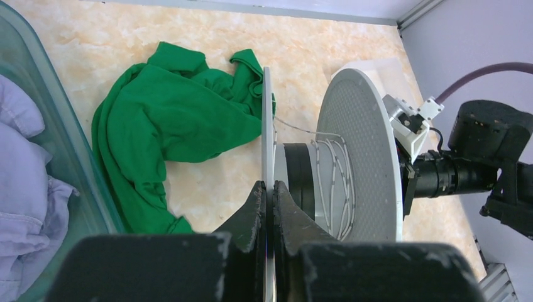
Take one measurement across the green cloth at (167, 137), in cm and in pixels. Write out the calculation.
Physical size ≈ 22.1 cm
Edge pixels: (92, 135), (252, 140)
Size in pixels = √((252 - 92)² + (140 - 135)²) = 160 px
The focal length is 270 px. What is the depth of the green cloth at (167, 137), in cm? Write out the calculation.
Depth = focal length × physical size / size in pixels = 270 × 22.1 / 160 = 37.3 cm
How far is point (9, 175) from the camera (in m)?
0.274
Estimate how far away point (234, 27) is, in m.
0.512
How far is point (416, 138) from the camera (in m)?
0.306
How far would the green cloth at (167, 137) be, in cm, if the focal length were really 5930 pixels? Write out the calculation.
Depth = focal length × physical size / size in pixels = 5930 × 22.1 / 160 = 819.1 cm
